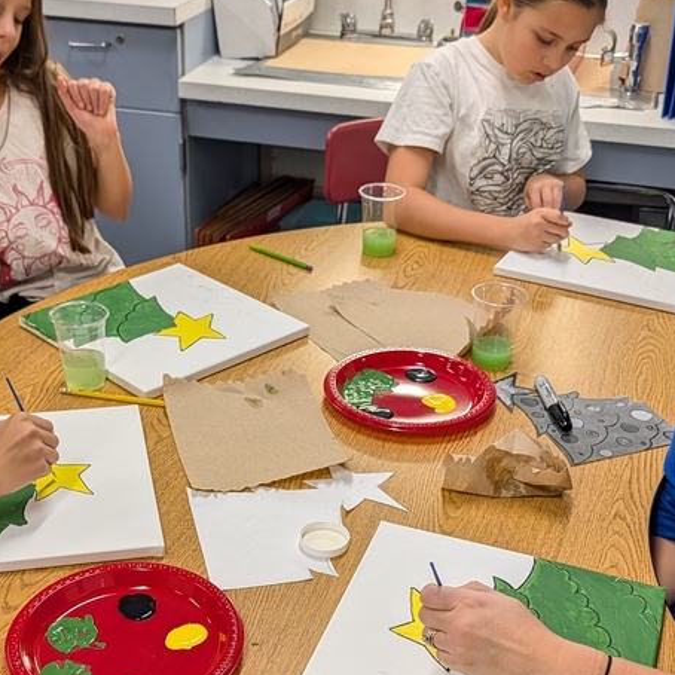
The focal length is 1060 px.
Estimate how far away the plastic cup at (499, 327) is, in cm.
150.5
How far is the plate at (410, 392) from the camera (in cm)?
143.2
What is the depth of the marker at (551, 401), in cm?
141.6
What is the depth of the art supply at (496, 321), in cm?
150.5
